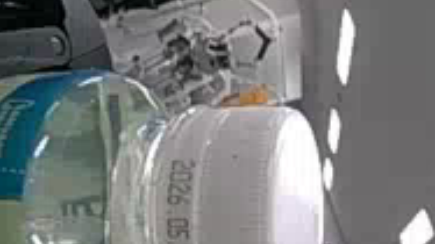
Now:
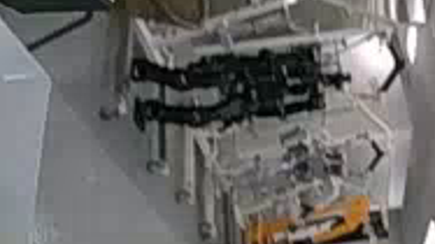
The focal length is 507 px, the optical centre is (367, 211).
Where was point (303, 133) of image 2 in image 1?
[182, 26]
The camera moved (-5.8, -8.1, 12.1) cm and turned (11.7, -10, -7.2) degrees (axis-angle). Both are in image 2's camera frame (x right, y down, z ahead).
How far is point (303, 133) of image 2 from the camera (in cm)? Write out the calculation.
In image 1: (182, 26)
Lens distortion: small
Corrected for the turn = (182, 26) rotated by (-11.7, 10, 7.2) degrees = (300, 128)
Shift in y = 128 − 133 = -5 px, too small to triangulate
Depth by eye ≈ 478.5 cm
